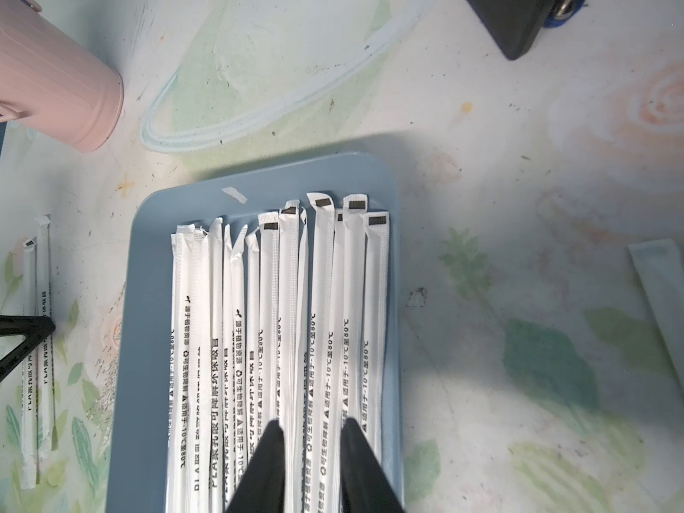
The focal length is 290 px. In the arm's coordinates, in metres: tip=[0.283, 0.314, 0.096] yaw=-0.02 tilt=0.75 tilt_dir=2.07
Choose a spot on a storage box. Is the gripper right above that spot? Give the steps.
Storage box: at (151, 275)
Where the gripper would land: (361, 383)
Gap right in the picture ~ -0.151 m
Gap up in the picture ~ 0.062 m
Picture right, in the arm's axes = (cos(yaw), sin(yaw)) = (cos(-0.02), sin(-0.02)) = (1.000, -0.020)
Picture up, in the arm's axes = (-sin(yaw), cos(yaw)) = (0.020, 1.000)
Move = gap right * picture right + gap up * picture up = -0.151 * (1.000, -0.020) + 0.062 * (0.020, 1.000) = (-0.150, 0.065) m
New position = tip + move = (0.283, 0.314) + (-0.150, 0.065) = (0.133, 0.379) m
Distance to move = sqrt((-0.150)**2 + 0.065**2) = 0.163 m
Lined up (within 0.02 m)? 0.163 >= 0.02, so no
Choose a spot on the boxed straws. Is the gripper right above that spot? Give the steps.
Boxed straws: at (289, 310)
Where the gripper would land: (361, 383)
Gap right in the picture ~ -0.045 m
Gap up in the picture ~ 0.038 m
Picture right, in the arm's axes = (cos(yaw), sin(yaw)) = (cos(-0.02), sin(-0.02)) = (1.000, -0.020)
Picture up, in the arm's axes = (-sin(yaw), cos(yaw)) = (0.020, 1.000)
Move = gap right * picture right + gap up * picture up = -0.045 * (1.000, -0.020) + 0.038 * (0.020, 1.000) = (-0.044, 0.039) m
New position = tip + move = (0.283, 0.314) + (-0.044, 0.039) = (0.239, 0.353) m
Distance to move = sqrt((-0.044)**2 + 0.039**2) = 0.059 m
Lined up (within 0.02 m)? 0.059 >= 0.02, so no
